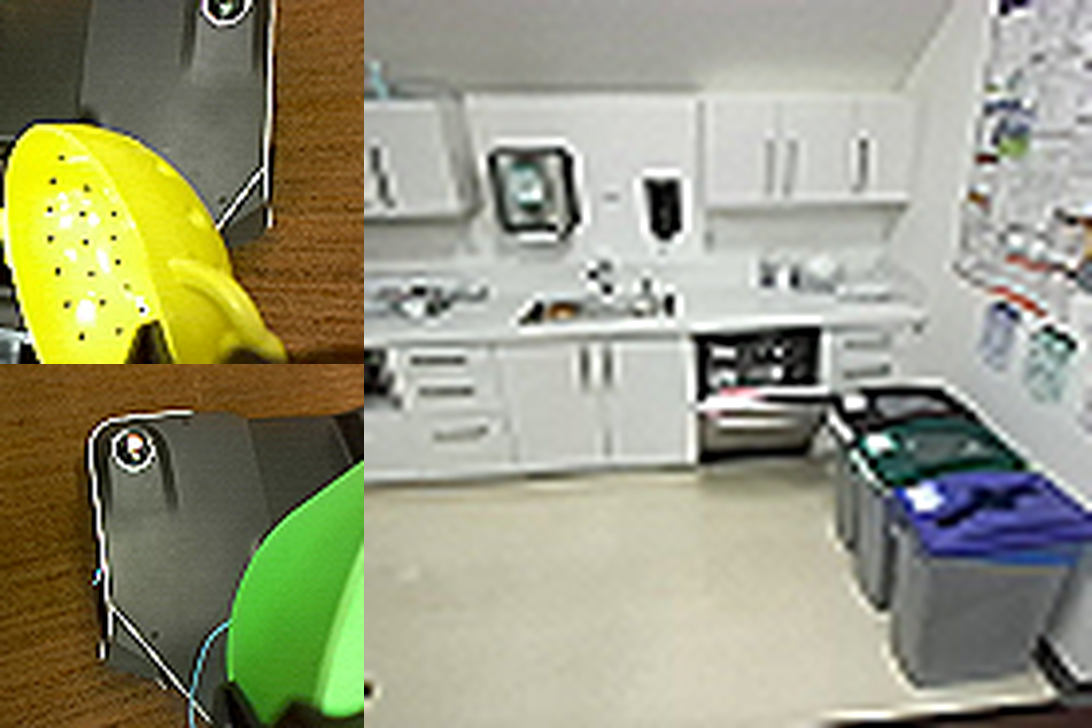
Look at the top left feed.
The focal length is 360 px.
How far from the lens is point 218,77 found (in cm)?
42.5

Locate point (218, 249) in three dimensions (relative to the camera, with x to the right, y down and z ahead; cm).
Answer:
(1.4, 2.8, 15.1)

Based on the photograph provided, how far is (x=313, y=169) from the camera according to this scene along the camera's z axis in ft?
2.273

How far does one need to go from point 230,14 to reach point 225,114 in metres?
0.118

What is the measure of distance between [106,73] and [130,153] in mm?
318

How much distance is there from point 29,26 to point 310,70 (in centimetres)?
49.8

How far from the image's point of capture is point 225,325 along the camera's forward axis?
0.124m

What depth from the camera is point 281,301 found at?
687 millimetres

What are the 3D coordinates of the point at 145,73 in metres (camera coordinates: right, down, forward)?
(-0.044, -0.131, 0.435)

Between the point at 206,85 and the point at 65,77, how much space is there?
0.645 ft

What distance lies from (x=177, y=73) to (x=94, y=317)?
0.313m

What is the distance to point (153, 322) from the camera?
0.364ft

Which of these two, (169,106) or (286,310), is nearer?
(169,106)

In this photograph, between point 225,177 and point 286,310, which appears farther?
point 286,310

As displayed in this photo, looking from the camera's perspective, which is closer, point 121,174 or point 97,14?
point 121,174

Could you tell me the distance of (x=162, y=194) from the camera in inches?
5.65

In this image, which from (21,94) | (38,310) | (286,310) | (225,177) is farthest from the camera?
(286,310)

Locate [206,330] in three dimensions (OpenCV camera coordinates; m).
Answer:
(0.007, 0.048, 0.119)

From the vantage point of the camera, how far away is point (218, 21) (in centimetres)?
42.8

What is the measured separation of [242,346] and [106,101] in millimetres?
362

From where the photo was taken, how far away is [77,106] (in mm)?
445

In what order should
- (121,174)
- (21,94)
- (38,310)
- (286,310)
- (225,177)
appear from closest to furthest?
(121,174) < (38,310) < (225,177) < (21,94) < (286,310)

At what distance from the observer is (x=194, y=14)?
16.86 inches
